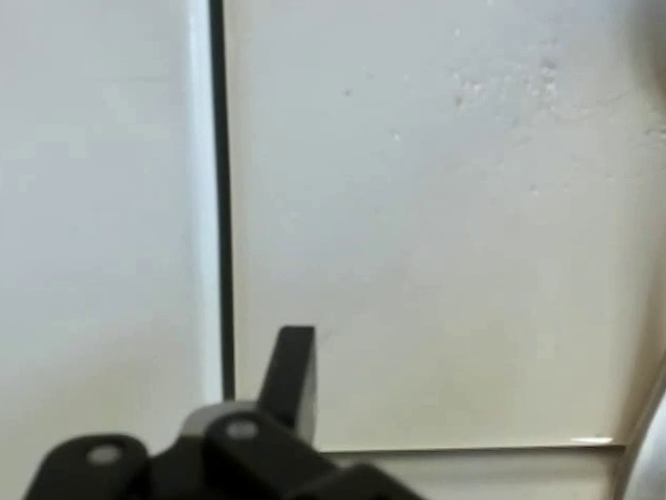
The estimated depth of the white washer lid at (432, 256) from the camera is 19 centimeters.
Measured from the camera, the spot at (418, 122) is 18 centimeters away.
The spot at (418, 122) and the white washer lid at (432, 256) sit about 3 centimeters from each other.
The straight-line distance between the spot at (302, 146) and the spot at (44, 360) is 8 centimeters.
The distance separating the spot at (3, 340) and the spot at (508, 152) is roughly 13 centimeters.
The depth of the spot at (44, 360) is 19 centimeters.
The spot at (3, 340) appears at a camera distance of 19 centimeters.
